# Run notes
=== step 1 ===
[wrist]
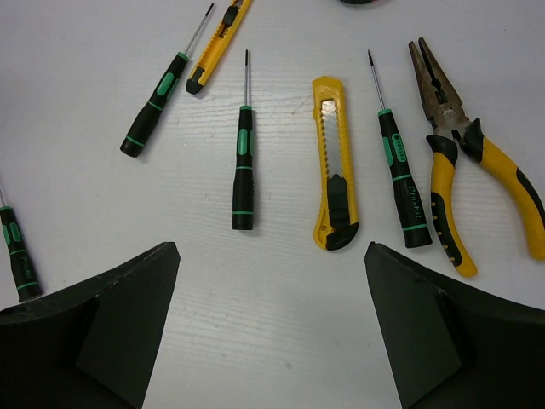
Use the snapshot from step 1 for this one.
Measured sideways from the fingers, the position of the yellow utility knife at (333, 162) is 4.6 cm right.
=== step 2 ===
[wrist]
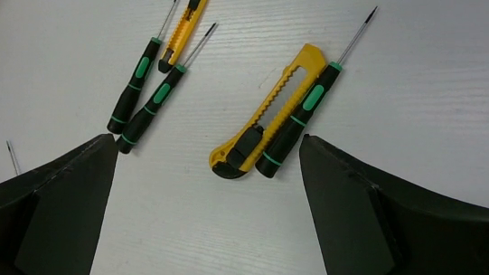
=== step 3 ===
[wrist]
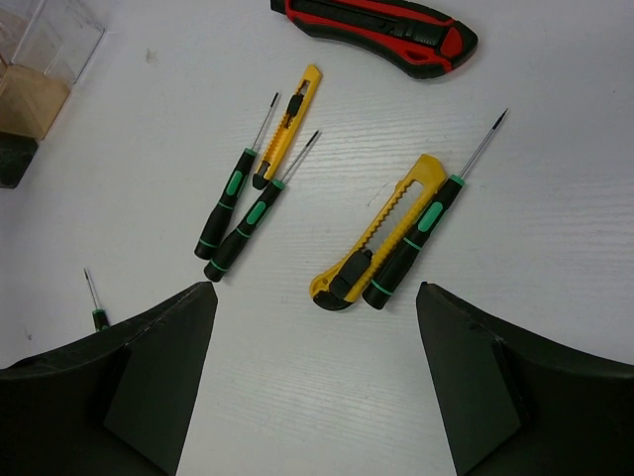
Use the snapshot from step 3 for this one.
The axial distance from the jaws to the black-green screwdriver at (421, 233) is 7.9 cm.
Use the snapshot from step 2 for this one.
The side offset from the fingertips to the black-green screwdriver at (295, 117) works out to 6.5 cm right.
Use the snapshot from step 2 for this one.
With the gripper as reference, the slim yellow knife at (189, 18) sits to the left.
